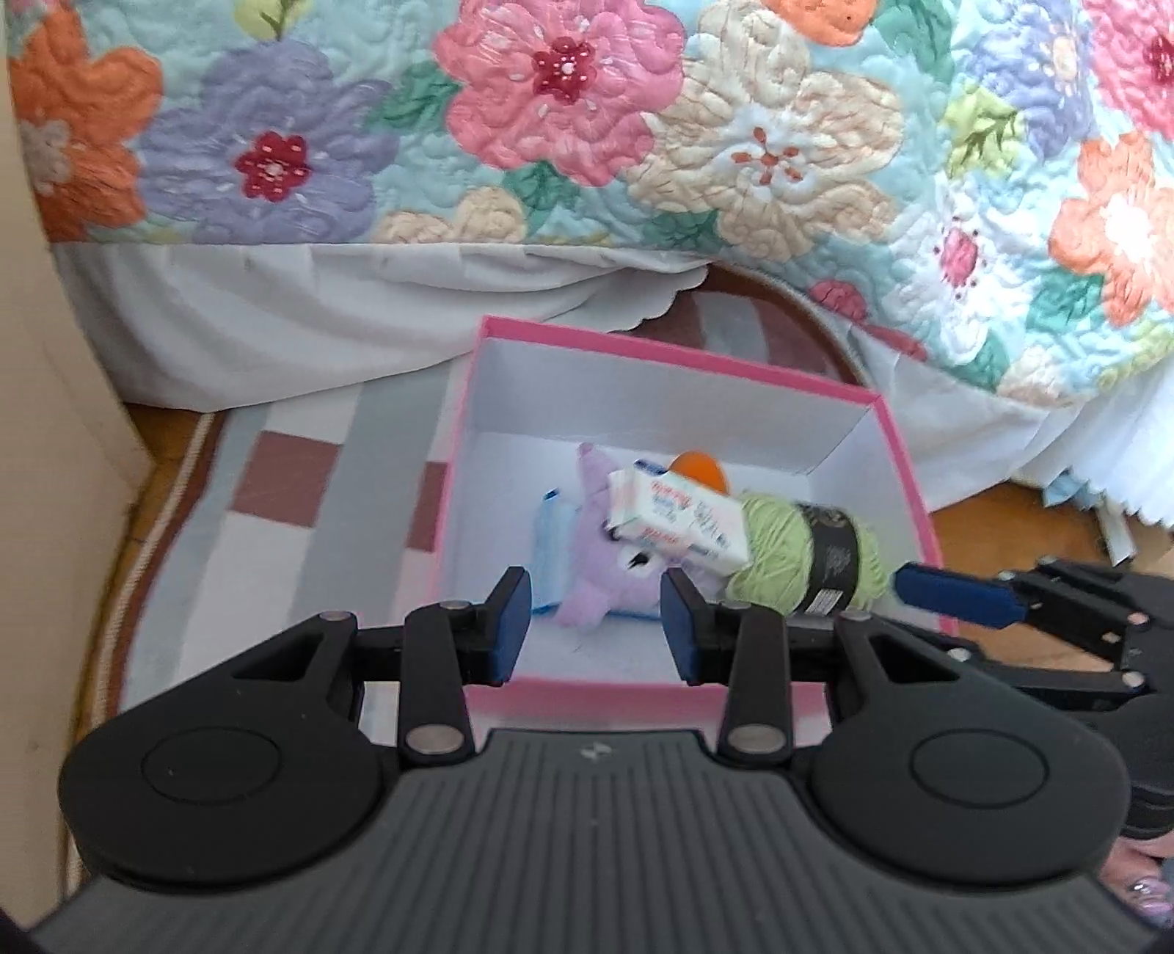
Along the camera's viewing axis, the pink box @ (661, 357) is 0.335 meters out.
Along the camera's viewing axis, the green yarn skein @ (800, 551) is 0.312 meters out.
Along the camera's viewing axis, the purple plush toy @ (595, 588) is 0.295 meters out.
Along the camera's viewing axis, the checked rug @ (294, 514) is 0.323 meters out.
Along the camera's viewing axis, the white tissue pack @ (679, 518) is 0.297 meters out.
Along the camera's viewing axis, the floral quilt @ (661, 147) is 0.288 meters out.
